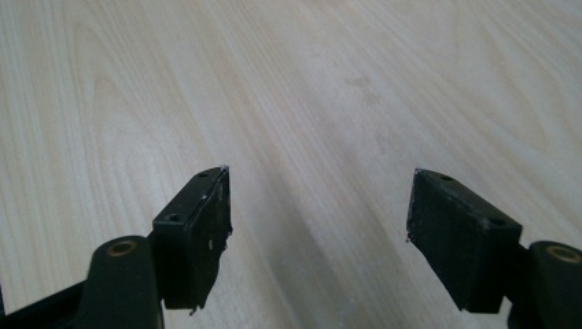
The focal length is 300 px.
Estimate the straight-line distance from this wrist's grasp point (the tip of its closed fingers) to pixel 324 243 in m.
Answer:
0.031

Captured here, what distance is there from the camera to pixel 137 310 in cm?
4.9

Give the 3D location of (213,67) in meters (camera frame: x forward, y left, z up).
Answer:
(0.158, 0.041, 0.051)

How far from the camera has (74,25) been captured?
178mm

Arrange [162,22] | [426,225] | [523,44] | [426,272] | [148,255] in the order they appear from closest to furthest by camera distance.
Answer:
[148,255], [426,225], [426,272], [523,44], [162,22]

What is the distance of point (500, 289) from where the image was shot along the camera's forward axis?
0.220ft

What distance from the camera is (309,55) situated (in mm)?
155

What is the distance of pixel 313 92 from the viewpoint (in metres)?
0.149

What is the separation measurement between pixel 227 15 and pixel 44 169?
125 mm

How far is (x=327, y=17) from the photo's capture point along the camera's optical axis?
6.37 inches

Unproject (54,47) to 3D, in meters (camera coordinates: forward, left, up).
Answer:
(0.174, 0.139, 0.069)

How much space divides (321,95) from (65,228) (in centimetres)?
13.8

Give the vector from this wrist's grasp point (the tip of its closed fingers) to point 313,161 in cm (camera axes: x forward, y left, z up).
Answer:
(2.5, -0.2, 0.8)

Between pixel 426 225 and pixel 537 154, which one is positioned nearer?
pixel 426 225

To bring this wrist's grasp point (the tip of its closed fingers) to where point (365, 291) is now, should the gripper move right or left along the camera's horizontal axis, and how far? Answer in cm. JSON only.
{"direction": "right", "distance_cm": 2.1}

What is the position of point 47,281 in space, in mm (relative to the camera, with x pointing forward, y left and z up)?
(132, 108, -53)

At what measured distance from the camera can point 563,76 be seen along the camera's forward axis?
0.141 meters

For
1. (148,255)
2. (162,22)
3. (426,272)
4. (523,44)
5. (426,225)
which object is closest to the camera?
(148,255)

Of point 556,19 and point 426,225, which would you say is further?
point 556,19

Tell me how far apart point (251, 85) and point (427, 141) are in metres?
0.089

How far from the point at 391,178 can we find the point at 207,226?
0.087 m

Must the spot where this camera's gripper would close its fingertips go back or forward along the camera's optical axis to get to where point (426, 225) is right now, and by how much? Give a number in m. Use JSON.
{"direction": "back", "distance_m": 0.026}

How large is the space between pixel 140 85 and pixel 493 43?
18.4cm

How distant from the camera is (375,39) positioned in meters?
0.155

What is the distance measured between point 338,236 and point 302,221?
0.054 feet

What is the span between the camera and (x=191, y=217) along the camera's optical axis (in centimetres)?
6.8

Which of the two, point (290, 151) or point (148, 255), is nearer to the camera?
point (148, 255)
